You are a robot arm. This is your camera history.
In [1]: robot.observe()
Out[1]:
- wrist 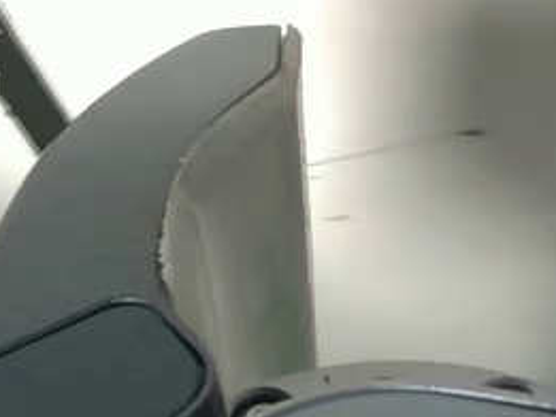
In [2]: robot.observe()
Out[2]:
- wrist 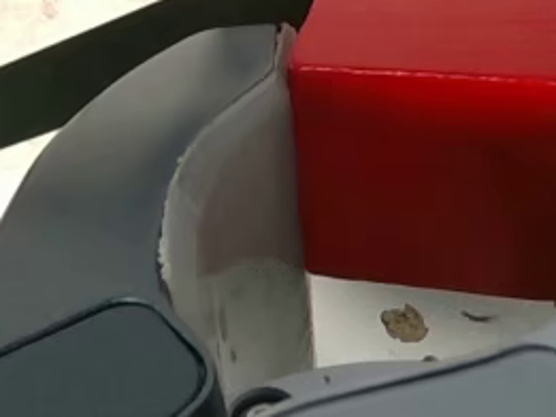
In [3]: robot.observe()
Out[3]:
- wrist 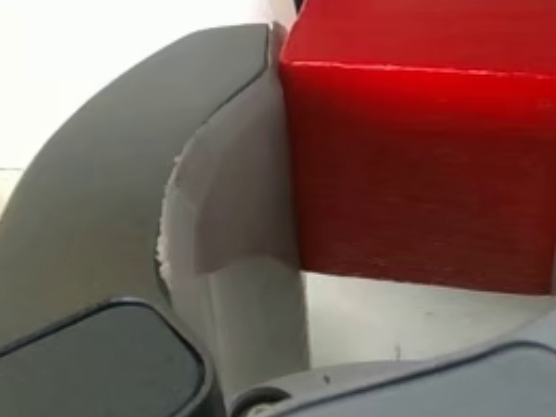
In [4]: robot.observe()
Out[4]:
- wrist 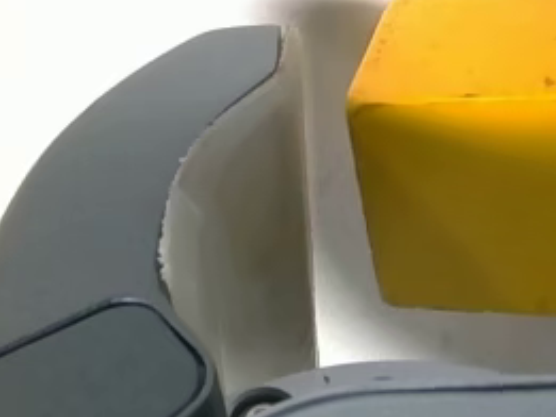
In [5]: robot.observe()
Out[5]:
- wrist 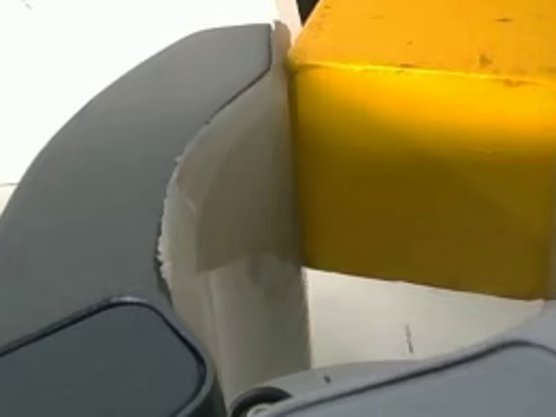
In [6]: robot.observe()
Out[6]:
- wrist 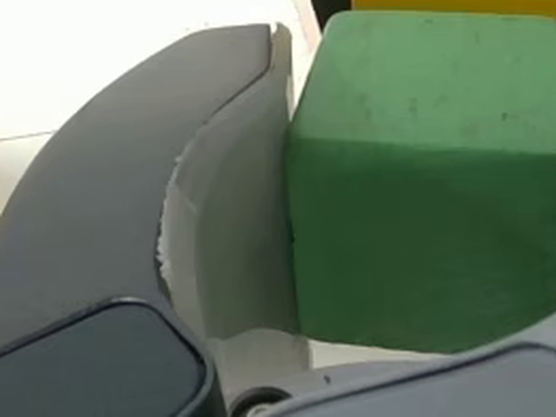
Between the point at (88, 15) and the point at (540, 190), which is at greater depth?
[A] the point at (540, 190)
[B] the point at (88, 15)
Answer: [B] the point at (88, 15)
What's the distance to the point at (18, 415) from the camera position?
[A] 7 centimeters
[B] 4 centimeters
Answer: [A] 7 centimeters
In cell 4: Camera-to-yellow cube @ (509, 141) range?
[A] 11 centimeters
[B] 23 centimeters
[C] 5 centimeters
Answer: [A] 11 centimeters
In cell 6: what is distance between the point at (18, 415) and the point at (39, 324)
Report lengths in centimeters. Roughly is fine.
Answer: 1 centimeter
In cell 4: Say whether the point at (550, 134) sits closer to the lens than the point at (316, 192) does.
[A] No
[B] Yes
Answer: [B] Yes
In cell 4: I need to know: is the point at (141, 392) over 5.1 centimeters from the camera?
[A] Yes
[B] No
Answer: [A] Yes
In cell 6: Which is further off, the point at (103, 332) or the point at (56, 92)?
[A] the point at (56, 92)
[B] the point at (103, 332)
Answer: [A] the point at (56, 92)
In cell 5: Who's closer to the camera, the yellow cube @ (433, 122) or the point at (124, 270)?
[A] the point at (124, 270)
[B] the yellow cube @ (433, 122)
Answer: [A] the point at (124, 270)
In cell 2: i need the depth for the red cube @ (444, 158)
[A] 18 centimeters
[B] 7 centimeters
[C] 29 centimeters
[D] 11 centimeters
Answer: [D] 11 centimeters
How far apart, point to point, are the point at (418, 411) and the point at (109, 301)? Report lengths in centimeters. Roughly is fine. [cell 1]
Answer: 3 centimeters
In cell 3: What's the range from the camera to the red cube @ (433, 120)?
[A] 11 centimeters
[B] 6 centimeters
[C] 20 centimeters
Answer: [A] 11 centimeters
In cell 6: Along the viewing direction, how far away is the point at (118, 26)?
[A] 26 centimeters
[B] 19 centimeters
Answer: [A] 26 centimeters
